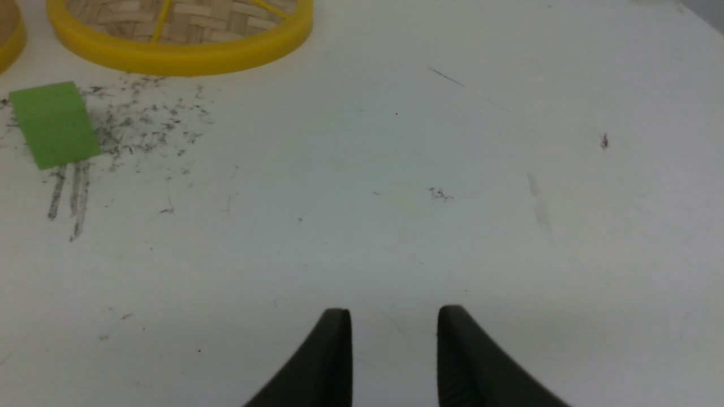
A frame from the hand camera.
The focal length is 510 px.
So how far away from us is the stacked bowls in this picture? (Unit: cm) Not found.
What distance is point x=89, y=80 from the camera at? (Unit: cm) About 37.2 cm.
